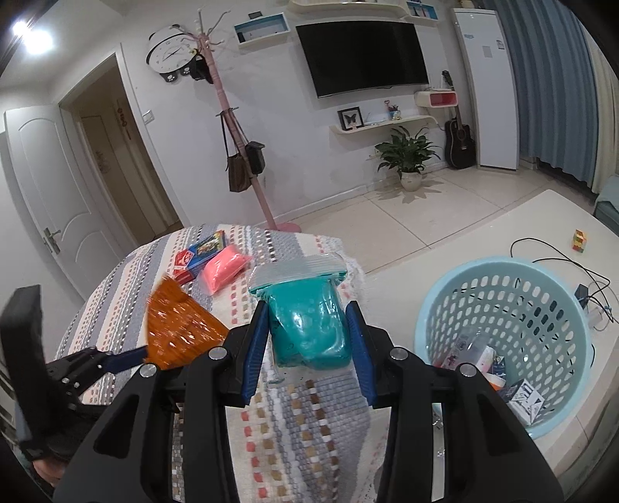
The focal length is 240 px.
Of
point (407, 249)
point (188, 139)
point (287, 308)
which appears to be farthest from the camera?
point (188, 139)

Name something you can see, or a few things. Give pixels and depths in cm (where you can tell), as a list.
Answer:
- pale blue perforated basket [457,302]: 31.2 cm
- small coloured cube [578,240]
- cream table [484,232]: 67.9 cm

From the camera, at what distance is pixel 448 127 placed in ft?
6.026

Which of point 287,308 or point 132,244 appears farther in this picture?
point 132,244

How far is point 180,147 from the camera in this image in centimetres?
149.0

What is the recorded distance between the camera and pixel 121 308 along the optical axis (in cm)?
29.4

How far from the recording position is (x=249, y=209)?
1883 mm

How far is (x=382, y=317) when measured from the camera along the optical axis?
572mm

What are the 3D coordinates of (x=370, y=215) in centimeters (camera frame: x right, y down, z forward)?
(44.8, -26.6, 172.0)

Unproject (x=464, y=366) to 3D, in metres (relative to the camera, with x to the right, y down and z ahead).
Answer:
(0.054, 0.041, 0.064)

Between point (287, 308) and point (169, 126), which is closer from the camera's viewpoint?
point (287, 308)

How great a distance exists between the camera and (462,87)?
5.390 feet

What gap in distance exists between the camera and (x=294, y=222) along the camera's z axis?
1939 mm

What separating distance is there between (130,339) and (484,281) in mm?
518

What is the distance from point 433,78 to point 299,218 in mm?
1885

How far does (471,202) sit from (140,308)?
6.521ft

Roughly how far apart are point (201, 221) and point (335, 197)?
1.147m

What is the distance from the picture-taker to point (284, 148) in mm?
1686
